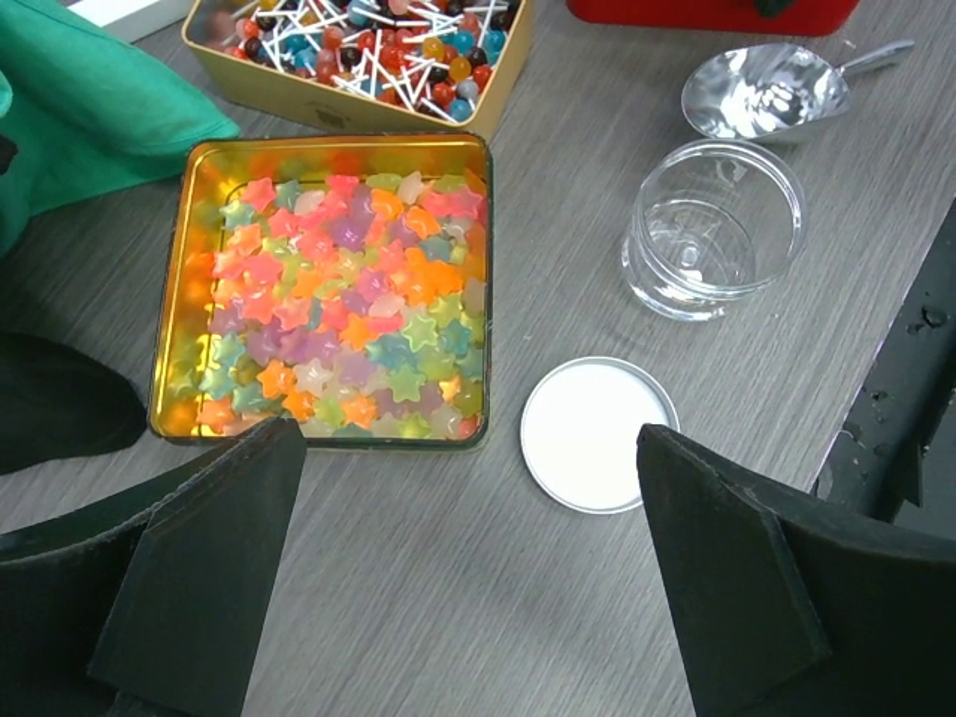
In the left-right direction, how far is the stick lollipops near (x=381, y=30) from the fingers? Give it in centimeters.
6 left
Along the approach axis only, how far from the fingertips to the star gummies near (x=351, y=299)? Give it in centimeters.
16
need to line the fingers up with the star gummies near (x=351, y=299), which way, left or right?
left
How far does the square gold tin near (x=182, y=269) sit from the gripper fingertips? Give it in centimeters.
25
